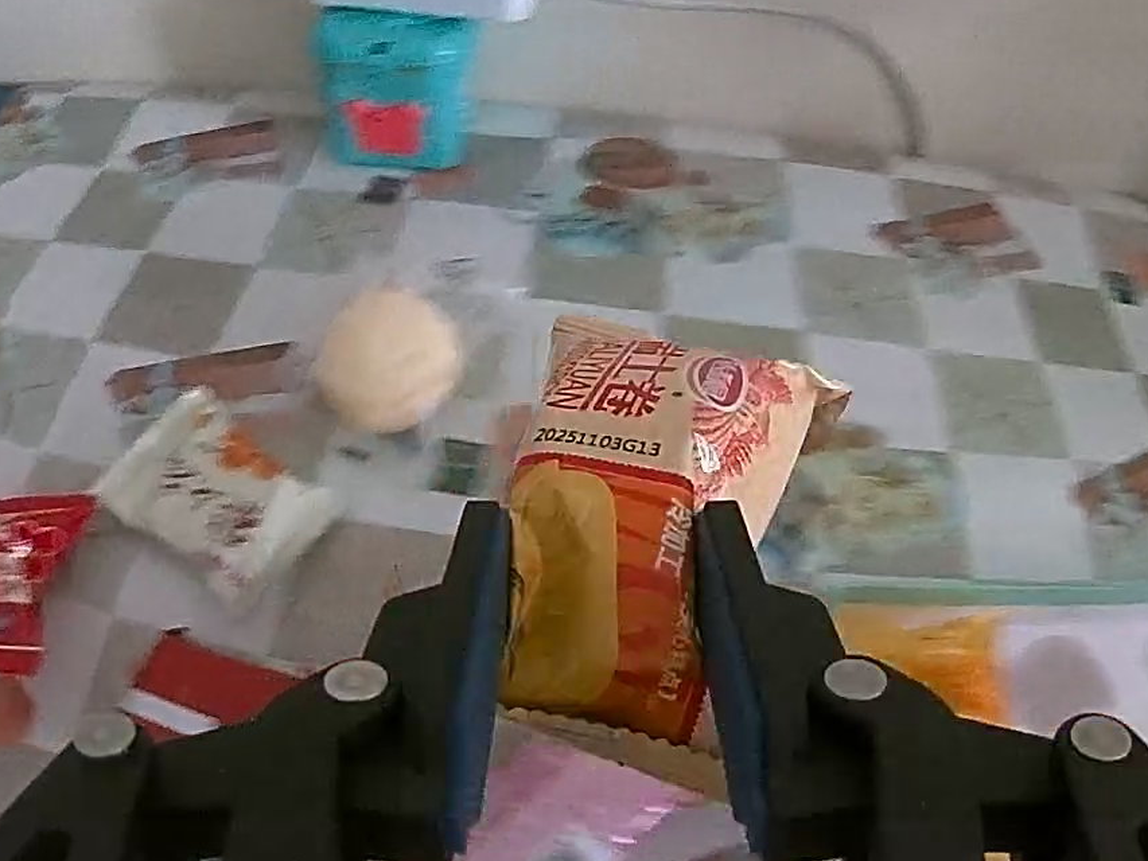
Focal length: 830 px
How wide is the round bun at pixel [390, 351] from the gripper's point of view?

57 millimetres

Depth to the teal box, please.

383 millimetres

